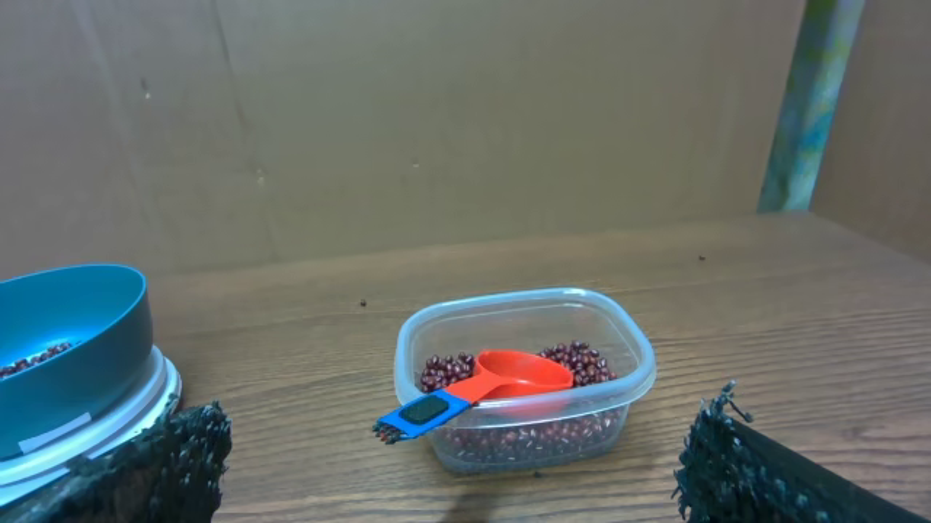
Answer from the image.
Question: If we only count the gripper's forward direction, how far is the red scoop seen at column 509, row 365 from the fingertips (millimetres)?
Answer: Approx. 204 millimetres.

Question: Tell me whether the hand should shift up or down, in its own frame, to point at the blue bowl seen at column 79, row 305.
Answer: Down.

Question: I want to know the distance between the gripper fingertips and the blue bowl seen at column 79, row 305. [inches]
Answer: Approx. 17.2 inches.

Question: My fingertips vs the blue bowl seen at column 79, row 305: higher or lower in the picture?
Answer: Lower.

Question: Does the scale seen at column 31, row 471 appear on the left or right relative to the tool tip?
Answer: Left.

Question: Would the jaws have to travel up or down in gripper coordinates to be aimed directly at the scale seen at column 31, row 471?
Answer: Down.

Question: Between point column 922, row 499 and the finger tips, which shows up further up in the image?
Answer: The finger tips.

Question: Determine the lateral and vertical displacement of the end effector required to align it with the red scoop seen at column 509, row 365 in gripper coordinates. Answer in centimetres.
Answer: Right: 3.3 centimetres and down: 13.8 centimetres.

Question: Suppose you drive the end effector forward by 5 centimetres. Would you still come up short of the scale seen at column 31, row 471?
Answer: Yes.

